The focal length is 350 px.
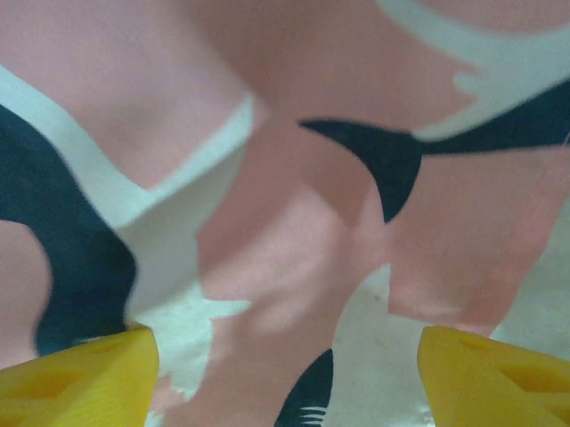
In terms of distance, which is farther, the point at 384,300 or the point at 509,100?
the point at 384,300

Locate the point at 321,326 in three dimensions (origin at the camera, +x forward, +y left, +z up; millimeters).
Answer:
(109, -13, -35)

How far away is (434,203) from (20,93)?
10.2 centimetres

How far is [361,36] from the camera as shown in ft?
0.251

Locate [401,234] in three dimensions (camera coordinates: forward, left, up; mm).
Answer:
(97, -33, -5)

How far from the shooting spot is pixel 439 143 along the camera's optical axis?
8.5cm

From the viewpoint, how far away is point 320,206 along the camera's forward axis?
0.095 m

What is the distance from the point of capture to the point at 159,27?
0.078 metres

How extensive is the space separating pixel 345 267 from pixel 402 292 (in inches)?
0.77

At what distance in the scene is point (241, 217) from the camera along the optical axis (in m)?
0.091

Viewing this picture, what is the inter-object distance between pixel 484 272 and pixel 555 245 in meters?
0.019

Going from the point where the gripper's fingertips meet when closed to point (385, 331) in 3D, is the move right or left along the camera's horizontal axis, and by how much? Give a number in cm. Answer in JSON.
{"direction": "right", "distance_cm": 3.2}

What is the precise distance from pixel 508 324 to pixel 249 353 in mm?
80

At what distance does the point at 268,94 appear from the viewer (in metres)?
0.085

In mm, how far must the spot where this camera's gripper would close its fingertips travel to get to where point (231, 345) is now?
23

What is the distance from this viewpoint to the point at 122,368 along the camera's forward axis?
7.6 centimetres

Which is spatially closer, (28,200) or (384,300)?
(28,200)

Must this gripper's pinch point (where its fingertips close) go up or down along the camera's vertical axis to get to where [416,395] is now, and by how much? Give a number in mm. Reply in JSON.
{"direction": "down", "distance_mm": 27}

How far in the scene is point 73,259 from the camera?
0.092 meters

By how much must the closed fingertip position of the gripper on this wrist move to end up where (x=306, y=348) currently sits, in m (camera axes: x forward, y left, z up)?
(0.018, -0.007, -0.007)

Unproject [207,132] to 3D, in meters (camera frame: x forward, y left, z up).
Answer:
(0.084, 0.018, 0.020)

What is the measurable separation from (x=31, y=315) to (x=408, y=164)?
4.35 inches

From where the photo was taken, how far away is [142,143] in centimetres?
8.3

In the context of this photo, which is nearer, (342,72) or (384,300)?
(342,72)

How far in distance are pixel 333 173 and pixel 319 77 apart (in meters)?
0.024
